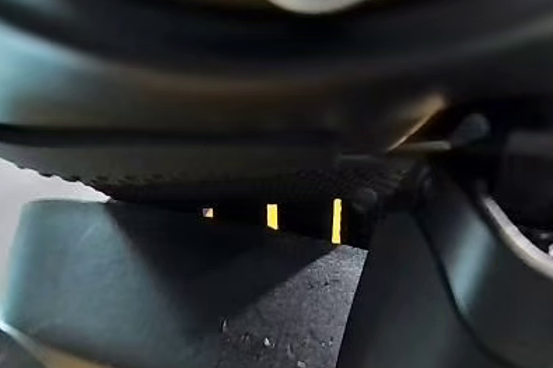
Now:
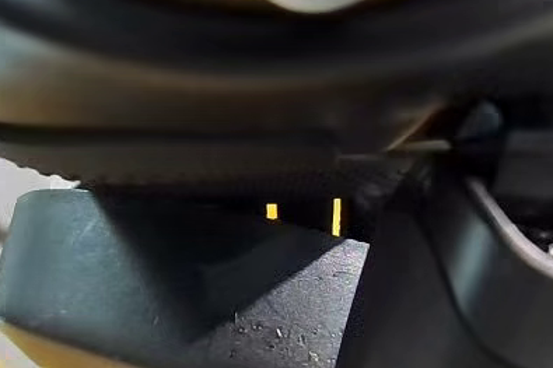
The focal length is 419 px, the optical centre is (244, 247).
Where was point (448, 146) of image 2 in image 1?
on the gripper
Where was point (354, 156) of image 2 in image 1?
on the gripper
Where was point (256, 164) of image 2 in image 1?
on the gripper
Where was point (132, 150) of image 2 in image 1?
on the gripper
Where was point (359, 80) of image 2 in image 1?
on the gripper
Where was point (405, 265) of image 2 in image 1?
on the gripper
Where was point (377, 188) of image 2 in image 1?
on the gripper
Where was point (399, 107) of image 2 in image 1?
on the gripper
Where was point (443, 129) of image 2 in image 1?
on the gripper
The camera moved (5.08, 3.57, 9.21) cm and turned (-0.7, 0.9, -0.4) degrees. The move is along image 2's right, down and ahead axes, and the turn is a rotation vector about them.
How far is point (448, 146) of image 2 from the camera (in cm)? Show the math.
Same point in image 1: it moves with the camera, so can't triangulate
Estimated depth: about 5.8 cm
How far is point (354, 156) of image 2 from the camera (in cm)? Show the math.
Same point in image 1: it moves with the camera, so can't triangulate
Estimated depth: about 6.0 cm
